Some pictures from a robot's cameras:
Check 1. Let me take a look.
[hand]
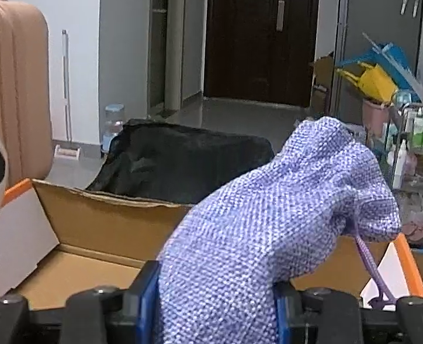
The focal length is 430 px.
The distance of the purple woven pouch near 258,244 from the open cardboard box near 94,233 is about 29.3 cm.
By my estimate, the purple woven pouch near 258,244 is 11.4 cm from the camera.
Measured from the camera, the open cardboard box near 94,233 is 38.0 cm away.
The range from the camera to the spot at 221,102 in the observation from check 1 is 473.5 cm.
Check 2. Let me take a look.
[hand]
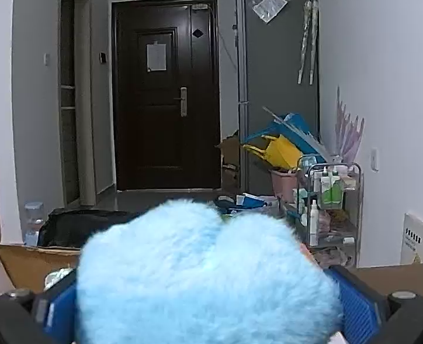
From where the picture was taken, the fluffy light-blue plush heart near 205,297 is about 10.5 cm away.
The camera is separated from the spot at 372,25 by 167.8 cm.
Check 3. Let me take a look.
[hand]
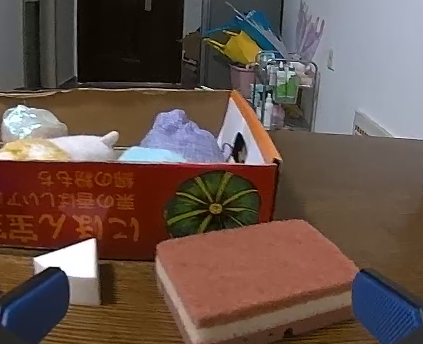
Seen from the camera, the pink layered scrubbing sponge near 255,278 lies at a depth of 21.5 cm.
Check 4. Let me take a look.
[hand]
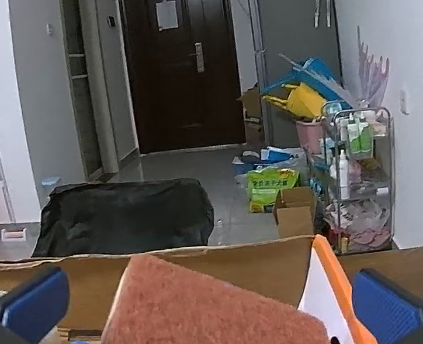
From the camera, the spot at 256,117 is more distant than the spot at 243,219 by 158.3 cm.
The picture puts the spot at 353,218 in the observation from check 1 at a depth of 13.9 cm.
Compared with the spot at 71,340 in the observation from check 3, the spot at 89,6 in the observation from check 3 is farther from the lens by 420.2 cm.
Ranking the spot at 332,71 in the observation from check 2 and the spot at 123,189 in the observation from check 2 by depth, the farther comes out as the spot at 123,189 in the observation from check 2.
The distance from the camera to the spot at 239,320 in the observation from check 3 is 19.7 cm.
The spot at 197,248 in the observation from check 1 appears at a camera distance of 11.9 cm.
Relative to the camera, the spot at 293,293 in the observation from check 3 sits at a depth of 20.5 cm.
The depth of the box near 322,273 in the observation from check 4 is 25.1 cm.
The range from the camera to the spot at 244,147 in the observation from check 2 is 281.6 cm.
